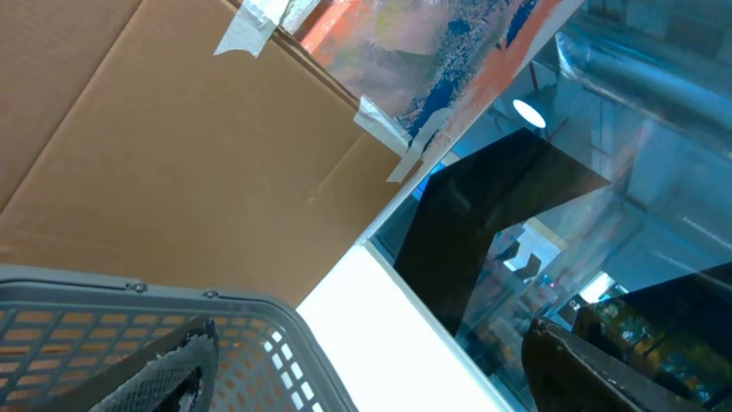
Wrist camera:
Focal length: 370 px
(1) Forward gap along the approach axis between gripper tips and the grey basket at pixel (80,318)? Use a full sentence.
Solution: Ignoring sideways offset, the grey basket is ahead of the fingertips along the gripper's pointing direction by 22.6 cm.
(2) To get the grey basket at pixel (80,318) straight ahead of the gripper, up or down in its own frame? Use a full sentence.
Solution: To aim directly at the grey basket at pixel (80,318), the end effector must shift, in its own frame, down.
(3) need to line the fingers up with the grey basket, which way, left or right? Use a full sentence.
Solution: From the hand's current position, the grey basket is to the left.
